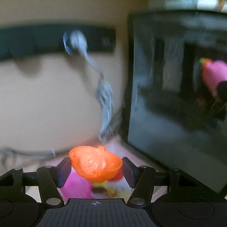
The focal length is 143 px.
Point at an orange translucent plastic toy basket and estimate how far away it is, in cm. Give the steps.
Position in the image: (95, 164)
Edge pixels: (71, 164), (122, 164)
Apparent span = 122 − 71 = 51 px
True span ≈ 4.7 cm
Distance from the camera = focal length × true span ÷ apparent span = 143 × 4.7 ÷ 51 = 13.2 cm
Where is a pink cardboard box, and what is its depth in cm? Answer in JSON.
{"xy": [114, 147], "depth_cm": 37.3}
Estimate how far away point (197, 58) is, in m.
0.198
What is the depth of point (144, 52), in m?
0.289
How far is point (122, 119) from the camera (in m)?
0.412
